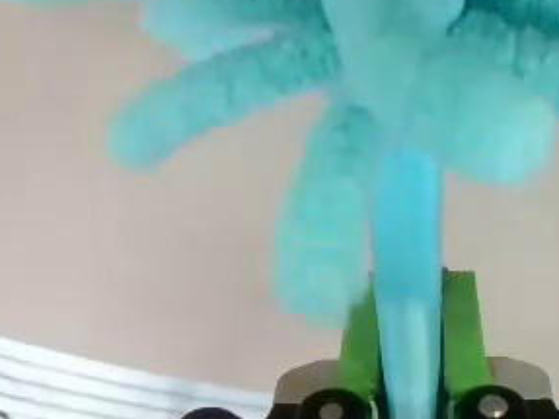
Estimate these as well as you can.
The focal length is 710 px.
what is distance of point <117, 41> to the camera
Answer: About 0.300 metres from the camera.
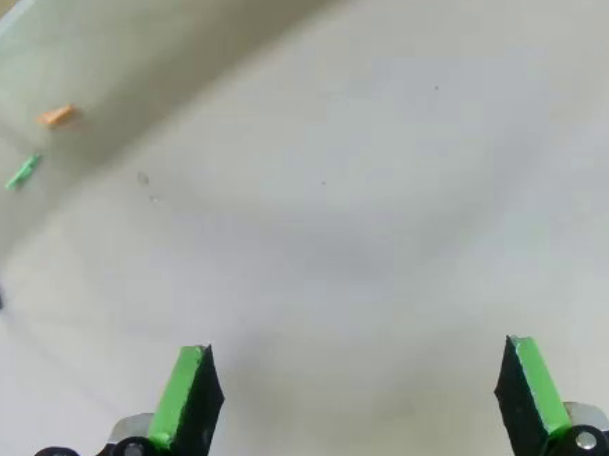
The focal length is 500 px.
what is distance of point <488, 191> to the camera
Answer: About 0.223 metres from the camera.
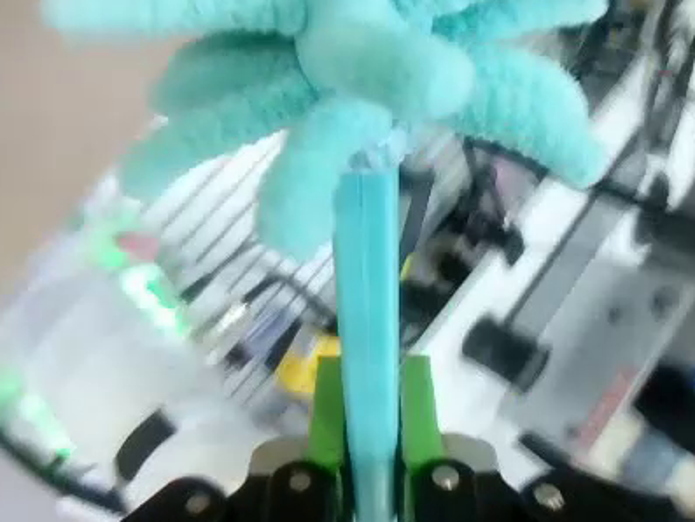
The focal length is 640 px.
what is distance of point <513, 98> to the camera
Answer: About 0.089 metres from the camera.
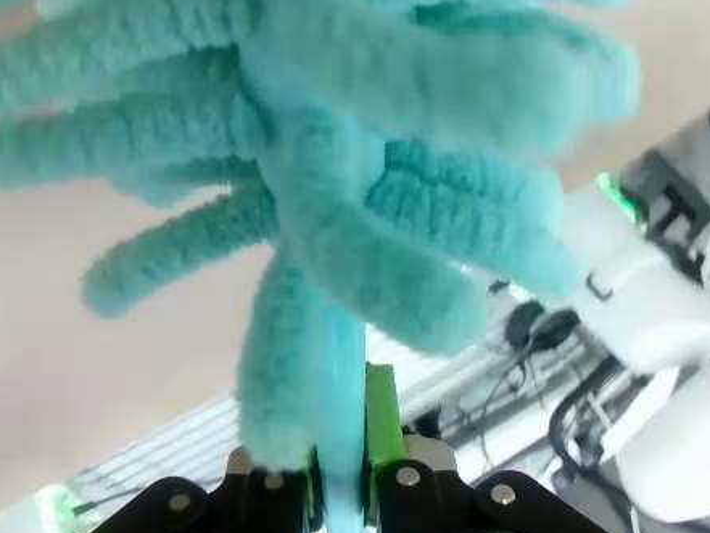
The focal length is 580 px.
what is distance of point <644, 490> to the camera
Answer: About 0.480 metres from the camera.
